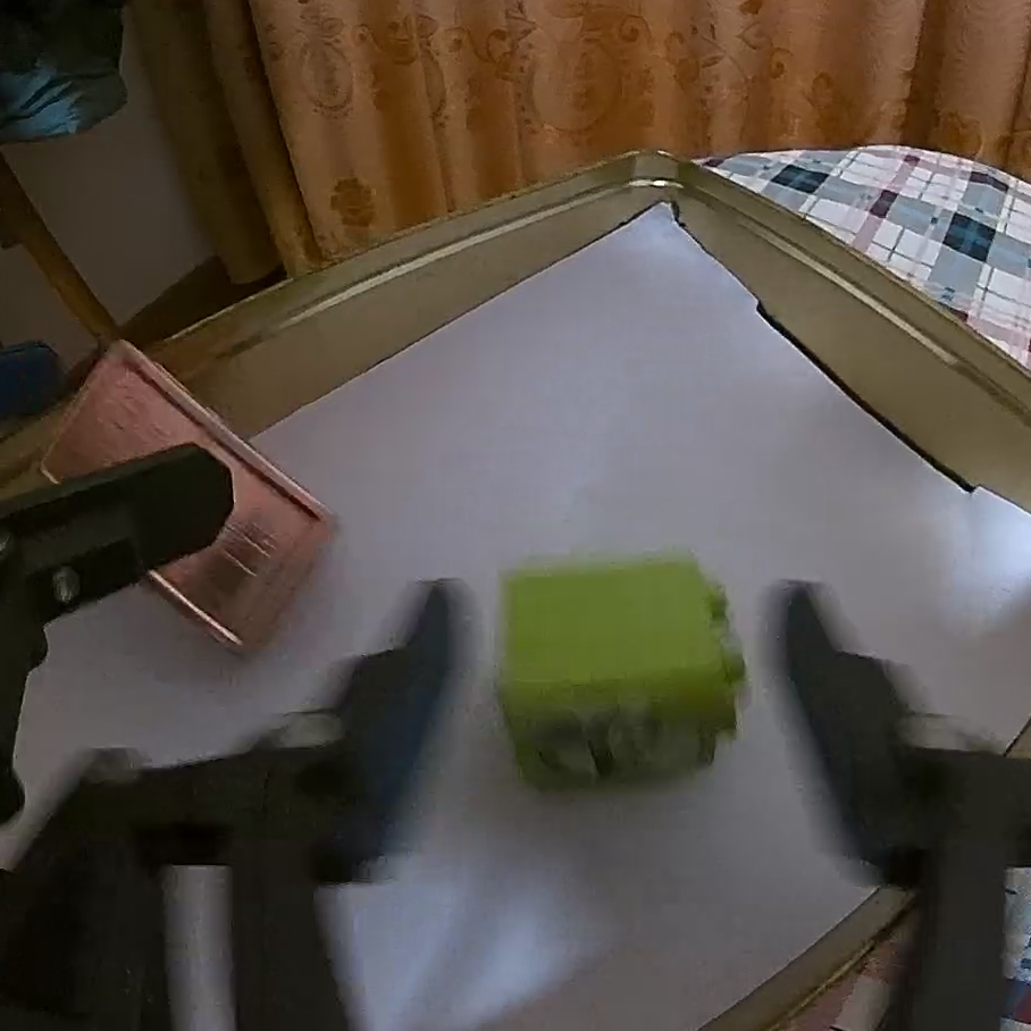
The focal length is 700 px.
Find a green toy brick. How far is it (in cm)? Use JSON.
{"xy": [621, 670], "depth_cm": 11.3}
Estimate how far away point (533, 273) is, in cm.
22.6
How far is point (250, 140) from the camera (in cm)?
92.9
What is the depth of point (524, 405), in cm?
19.8
